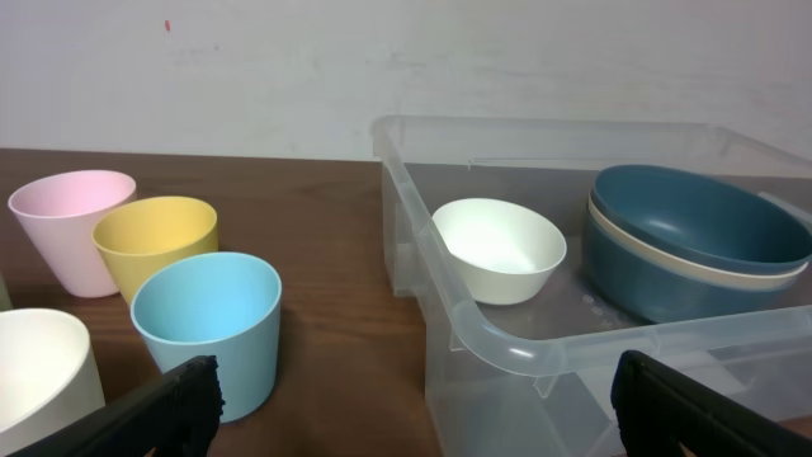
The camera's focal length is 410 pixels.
(1) In this shot from the gripper camera, is the container at pixel (523, 357) misaligned by more than 24 millimeters from the direction the gripper points?
Solution: yes
(2) Would the gripper have to move left to line up with the small yellow cup?
Solution: yes
(3) Keeping the white bowl at pixel (505, 243) where it is, which way must the small yellow cup be moved to reach it, right or left?
Solution: right
